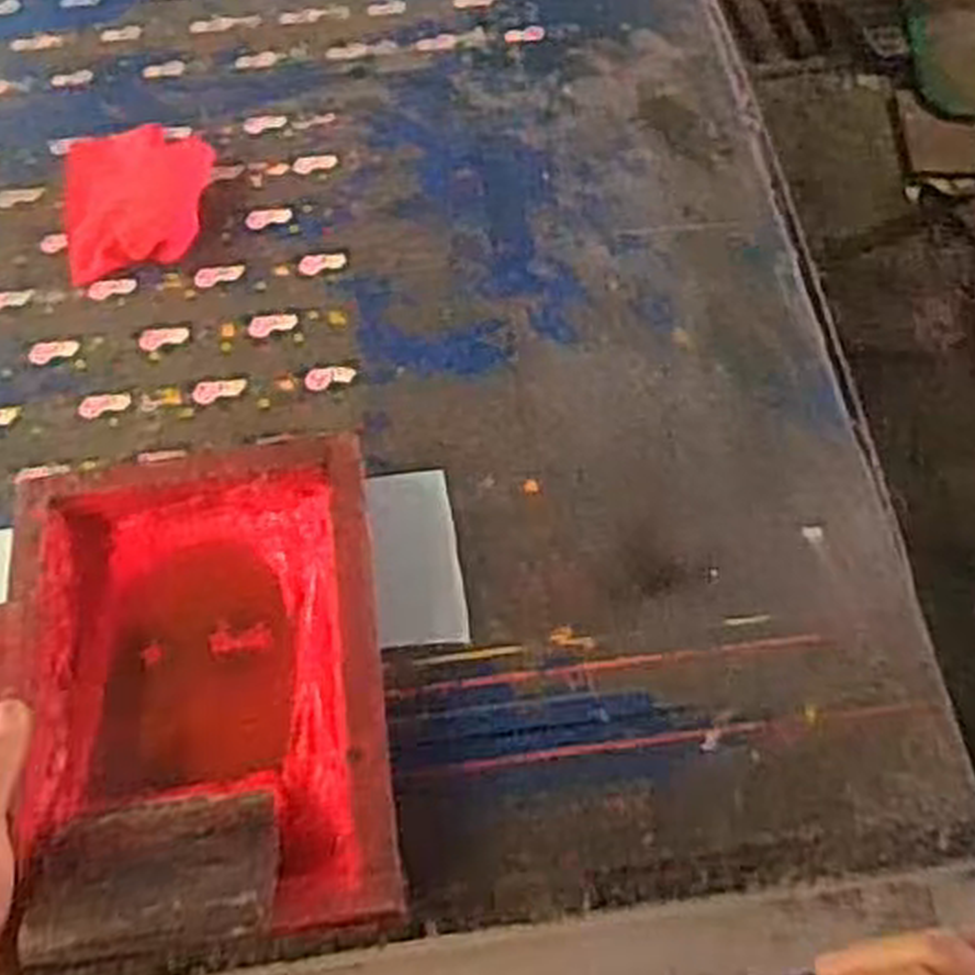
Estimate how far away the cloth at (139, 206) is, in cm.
89.2
